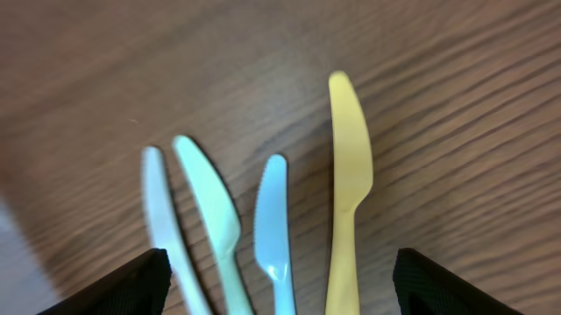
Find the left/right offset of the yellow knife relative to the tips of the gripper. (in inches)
Right by 1.8 in
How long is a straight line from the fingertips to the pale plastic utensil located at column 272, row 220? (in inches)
Roughly 3.4 in
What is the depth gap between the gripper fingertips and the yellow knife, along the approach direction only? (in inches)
Roughly 3.2 in
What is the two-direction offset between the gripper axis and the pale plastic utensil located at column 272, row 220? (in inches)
Left by 0.2 in and down by 1.6 in
